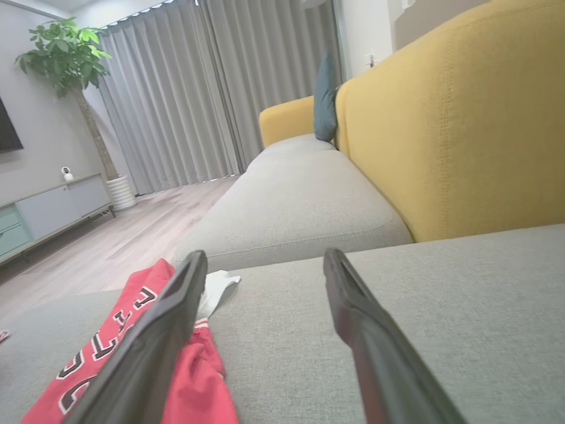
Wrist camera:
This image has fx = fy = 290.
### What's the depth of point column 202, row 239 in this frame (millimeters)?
692 mm

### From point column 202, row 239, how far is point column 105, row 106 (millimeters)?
4011 mm

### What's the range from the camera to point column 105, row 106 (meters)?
3.749 m

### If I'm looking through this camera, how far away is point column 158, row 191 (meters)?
4.035 m

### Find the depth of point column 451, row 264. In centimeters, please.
34.8 cm

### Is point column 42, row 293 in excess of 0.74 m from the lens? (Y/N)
Y

